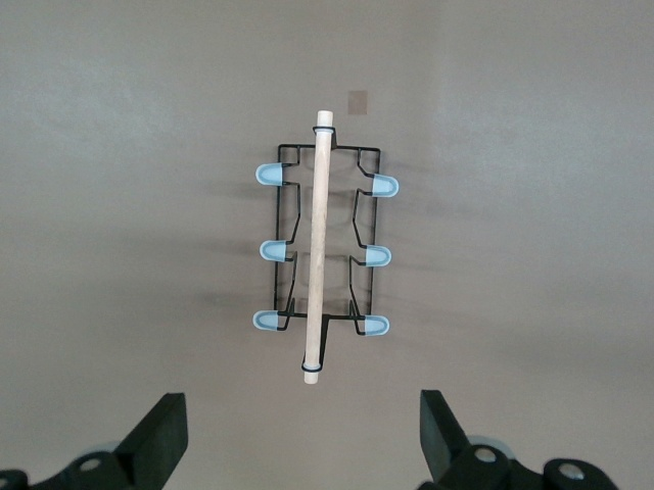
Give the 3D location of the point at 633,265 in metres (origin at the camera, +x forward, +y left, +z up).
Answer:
(0.519, -0.400, -0.022)

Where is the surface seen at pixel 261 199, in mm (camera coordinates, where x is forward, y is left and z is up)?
(524, 91, 66)

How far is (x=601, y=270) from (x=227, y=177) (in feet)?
1.674

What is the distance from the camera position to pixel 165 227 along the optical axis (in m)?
0.535

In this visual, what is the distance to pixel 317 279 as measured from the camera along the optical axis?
1.190 feet

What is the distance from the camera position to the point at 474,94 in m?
0.492

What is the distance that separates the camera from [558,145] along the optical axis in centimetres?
49.8

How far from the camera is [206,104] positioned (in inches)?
19.96

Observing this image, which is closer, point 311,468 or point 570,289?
point 570,289

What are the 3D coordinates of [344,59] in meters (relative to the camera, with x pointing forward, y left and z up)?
(0.492, -0.018, 0.237)

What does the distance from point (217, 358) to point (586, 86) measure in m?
0.602

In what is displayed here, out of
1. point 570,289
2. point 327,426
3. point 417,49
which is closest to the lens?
point 417,49

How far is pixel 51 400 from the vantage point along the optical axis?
0.582 m

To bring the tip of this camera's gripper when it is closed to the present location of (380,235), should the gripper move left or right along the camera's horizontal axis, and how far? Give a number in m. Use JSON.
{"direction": "right", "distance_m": 0.077}

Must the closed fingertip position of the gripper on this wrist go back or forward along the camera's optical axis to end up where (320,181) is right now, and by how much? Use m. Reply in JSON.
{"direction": "forward", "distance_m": 0.185}

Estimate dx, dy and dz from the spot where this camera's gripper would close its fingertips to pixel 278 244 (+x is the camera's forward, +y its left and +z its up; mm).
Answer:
(216, 39, 67)

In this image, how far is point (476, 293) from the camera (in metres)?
0.533

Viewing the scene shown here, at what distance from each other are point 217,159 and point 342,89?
18.5 centimetres

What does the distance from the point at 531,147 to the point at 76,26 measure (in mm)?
598

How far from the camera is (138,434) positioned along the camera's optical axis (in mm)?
120

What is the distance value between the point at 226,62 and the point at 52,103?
9.34 inches

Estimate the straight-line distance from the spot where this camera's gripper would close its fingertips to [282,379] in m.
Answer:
0.421

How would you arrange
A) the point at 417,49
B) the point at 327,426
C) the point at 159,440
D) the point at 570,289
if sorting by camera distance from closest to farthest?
the point at 159,440 → the point at 417,49 → the point at 570,289 → the point at 327,426

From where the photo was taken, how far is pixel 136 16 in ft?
1.618

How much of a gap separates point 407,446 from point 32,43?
2.435ft

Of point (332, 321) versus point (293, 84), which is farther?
point (332, 321)
